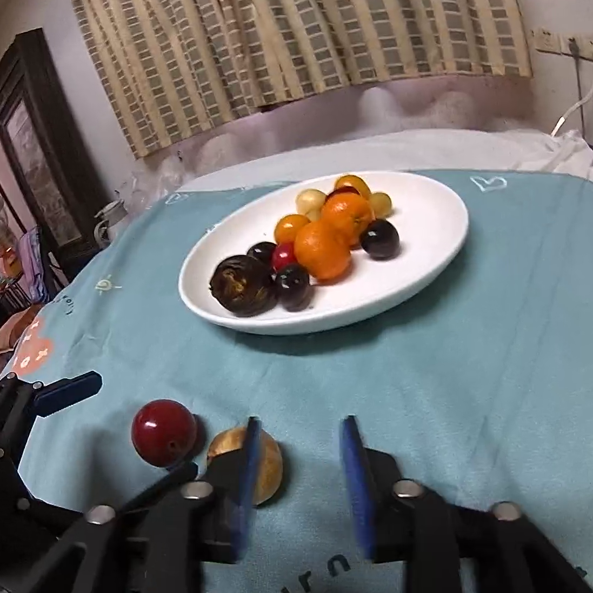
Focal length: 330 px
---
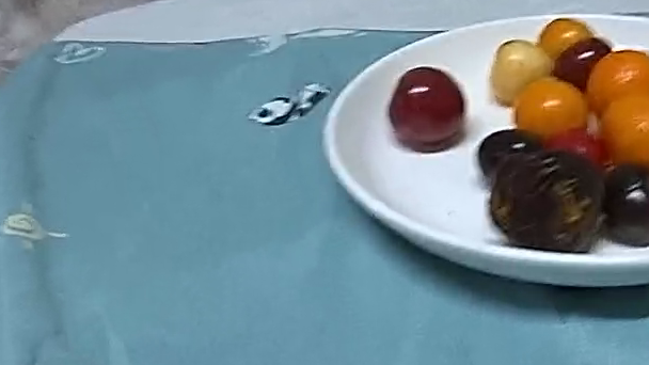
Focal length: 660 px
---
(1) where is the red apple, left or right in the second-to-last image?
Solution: Left.
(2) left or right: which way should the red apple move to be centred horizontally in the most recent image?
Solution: Left.
